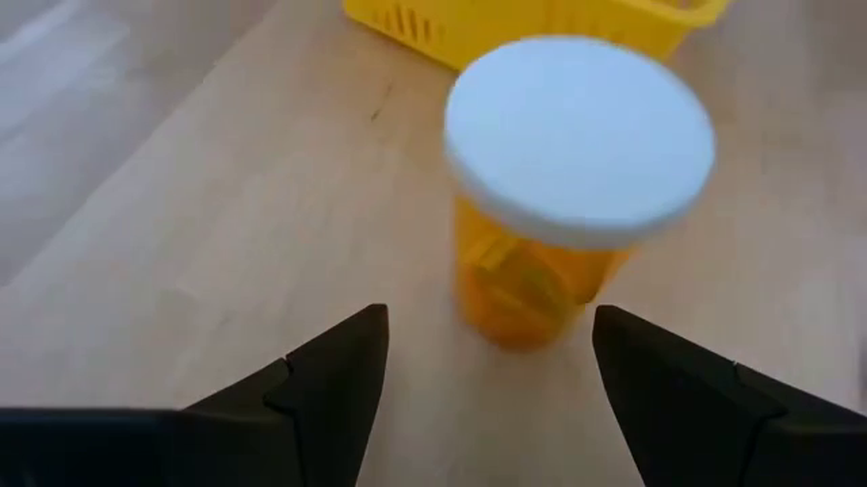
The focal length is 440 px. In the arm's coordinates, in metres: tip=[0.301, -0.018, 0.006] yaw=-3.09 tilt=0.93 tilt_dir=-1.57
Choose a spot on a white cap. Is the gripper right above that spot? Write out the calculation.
White cap: pixel (579, 130)
Going straight down, the gripper lands at: (478, 324)
Gap right in the image ~ 0.012 m
Gap up in the image ~ 0.014 m
Image right, in the arm's axes = (cos(yaw), sin(yaw)) = (cos(-3.09), sin(-3.09)) = (-0.999, -0.052)
Image up, in the arm's axes = (-sin(yaw), cos(yaw)) = (0.052, -0.999)
Move = gap right * image right + gap up * image up = 0.012 * (-0.999, -0.052) + 0.014 * (0.052, -0.999) = (-0.011, -0.015) m
Goal = tip + move = (0.301, -0.018) + (-0.011, -0.015) = (0.290, -0.033) m
Distance to move = sqrt((-0.011)**2 + (-0.015)**2) = 0.019 m
Lined up (within 0.02 m)? 0.019 < 0.02, so yes
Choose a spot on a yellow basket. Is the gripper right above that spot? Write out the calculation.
Yellow basket: pixel (453, 29)
Going straight down, the gripper lands at: (478, 324)
Gap right in the image ~ -0.005 m
Gap up in the image ~ 0.116 m
Image right, in the arm's axes = (cos(yaw), sin(yaw)) = (cos(-3.09), sin(-3.09)) = (-0.999, -0.052)
Image up, in the arm's axes = (-sin(yaw), cos(yaw)) = (0.052, -0.999)
Move = gap right * image right + gap up * image up = -0.005 * (-0.999, -0.052) + 0.116 * (0.052, -0.999) = (0.011, -0.116) m
Goal = tip + move = (0.301, -0.018) + (0.011, -0.116) = (0.312, -0.134) m
Distance to move = sqrt(0.011**2 + (-0.116)**2) = 0.117 m
Lined up (within 0.02 m)? 0.117 >= 0.02, so no
